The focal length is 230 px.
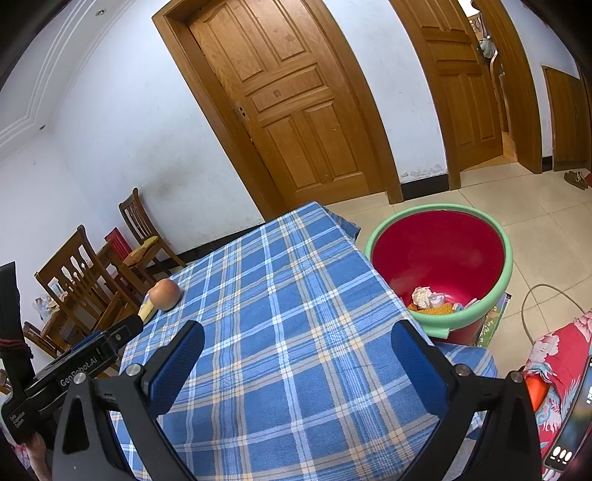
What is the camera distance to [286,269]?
0.384 metres

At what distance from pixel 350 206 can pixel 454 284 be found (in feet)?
4.032

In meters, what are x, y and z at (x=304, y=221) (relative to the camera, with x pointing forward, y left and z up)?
(0.490, -0.017, 0.077)

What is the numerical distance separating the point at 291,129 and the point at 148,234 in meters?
1.527

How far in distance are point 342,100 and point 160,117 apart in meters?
1.262

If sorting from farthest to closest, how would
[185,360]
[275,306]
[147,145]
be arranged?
[147,145], [275,306], [185,360]

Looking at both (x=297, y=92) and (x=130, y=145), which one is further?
(x=130, y=145)

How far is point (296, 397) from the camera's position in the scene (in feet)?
0.671

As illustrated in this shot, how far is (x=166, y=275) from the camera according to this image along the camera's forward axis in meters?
2.113

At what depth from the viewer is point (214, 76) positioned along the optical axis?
1137 mm

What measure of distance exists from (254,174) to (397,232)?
50.35 inches

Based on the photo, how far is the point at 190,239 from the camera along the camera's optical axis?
1901 millimetres

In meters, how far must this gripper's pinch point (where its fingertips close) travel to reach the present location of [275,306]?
0.201

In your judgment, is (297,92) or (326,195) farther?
(326,195)

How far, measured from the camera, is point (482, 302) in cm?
20.4

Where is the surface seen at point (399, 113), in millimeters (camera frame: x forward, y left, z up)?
(999, -581, 809)

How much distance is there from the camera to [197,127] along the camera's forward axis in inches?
48.17

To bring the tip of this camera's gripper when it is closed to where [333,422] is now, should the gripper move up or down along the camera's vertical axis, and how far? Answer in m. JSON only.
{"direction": "down", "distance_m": 0.117}

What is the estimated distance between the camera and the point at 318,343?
9.77 inches

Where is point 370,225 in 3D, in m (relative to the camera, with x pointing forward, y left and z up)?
(1.318, -0.449, 0.192)

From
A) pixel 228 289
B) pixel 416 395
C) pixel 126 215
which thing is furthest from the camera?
pixel 126 215

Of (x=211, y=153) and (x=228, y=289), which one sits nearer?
(x=228, y=289)

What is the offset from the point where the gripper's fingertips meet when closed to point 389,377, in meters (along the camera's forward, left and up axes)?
(0.052, -0.087, -0.078)

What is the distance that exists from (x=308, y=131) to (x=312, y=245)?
128.6 cm

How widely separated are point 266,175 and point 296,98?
61.6 centimetres

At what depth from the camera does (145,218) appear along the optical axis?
1.621 meters

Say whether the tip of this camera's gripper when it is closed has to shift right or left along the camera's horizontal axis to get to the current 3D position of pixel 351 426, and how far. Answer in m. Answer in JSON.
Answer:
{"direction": "right", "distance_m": 0.048}
